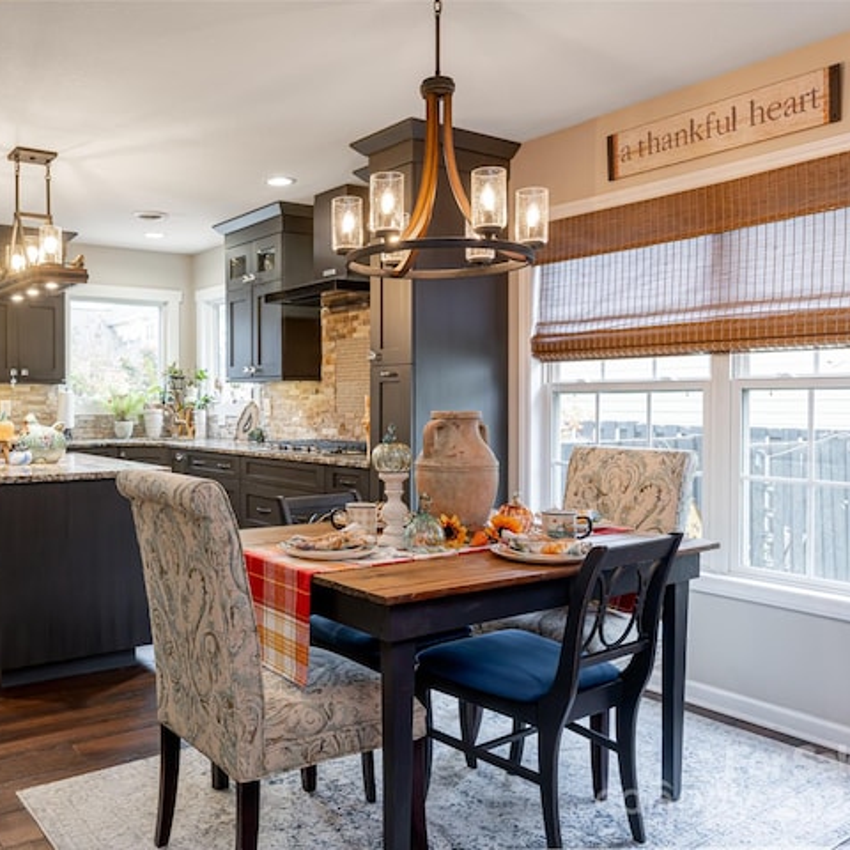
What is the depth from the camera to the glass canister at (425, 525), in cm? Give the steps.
Edges: (423, 494), (423, 551)
True size across the view ≈ 15.5 cm
Size in pixels = 551 − 494 = 57 px
Focal length ≈ 850 px
Depth = focal length × true size / size in pixels = 850 × 15.5 / 57 = 231.1 cm
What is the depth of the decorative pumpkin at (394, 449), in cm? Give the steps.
Edges: (392, 424), (391, 473)
True size across the view ≈ 14.0 cm
Size in pixels = √((392 − 391)² + (473 − 424)²) = 49 px
Depth = focal length × true size / size in pixels = 850 × 14.0 / 49 = 242.9 cm
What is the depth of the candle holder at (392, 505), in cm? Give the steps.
Edges: (394, 471), (394, 547)
True size across the view ≈ 21.8 cm
Size in pixels = 547 − 471 = 76 px
Depth = focal length × true size / size in pixels = 850 × 21.8 / 76 = 243.8 cm
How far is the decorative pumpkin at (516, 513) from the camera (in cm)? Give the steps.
Edges: (503, 503), (527, 531)
True size across the view ≈ 10.8 cm
Size in pixels = √((527 − 503)² + (531 − 503)²) = 37 px
Depth = focal length × true size / size in pixels = 850 × 10.8 / 37 = 248.1 cm
